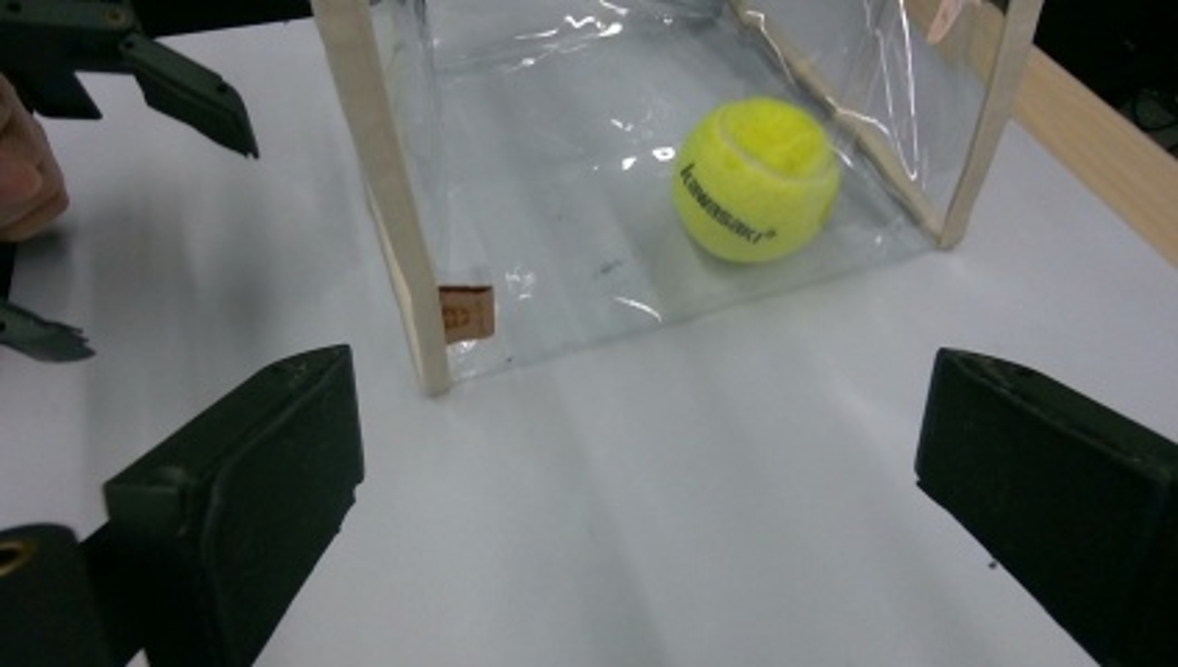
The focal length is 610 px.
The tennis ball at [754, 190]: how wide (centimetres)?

6.2 centimetres

